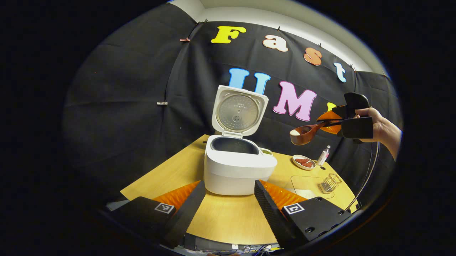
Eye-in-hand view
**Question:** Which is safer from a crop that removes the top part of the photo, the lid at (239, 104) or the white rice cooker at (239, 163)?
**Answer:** the white rice cooker

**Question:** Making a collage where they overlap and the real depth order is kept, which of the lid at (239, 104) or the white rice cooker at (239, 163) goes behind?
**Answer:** the lid

